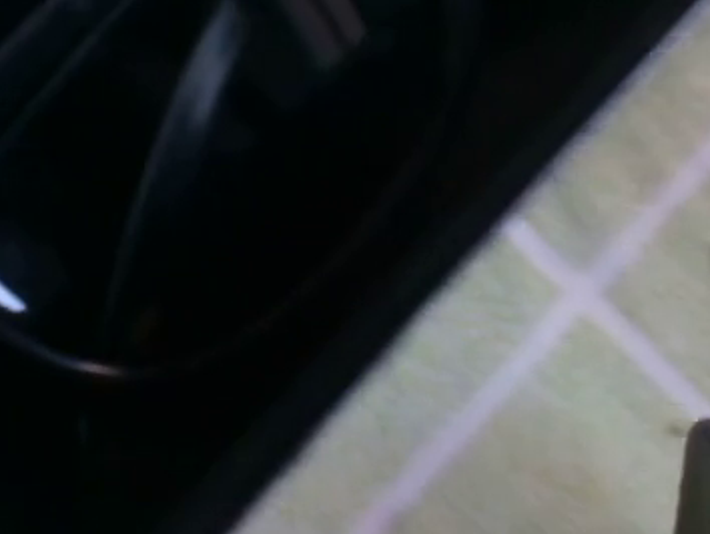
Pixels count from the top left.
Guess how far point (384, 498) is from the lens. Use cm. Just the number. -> 13.6
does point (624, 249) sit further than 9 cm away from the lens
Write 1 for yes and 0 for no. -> 1
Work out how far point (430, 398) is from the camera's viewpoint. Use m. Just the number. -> 0.138
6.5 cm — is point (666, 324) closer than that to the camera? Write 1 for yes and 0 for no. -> 0
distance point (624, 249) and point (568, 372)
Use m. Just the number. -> 0.016
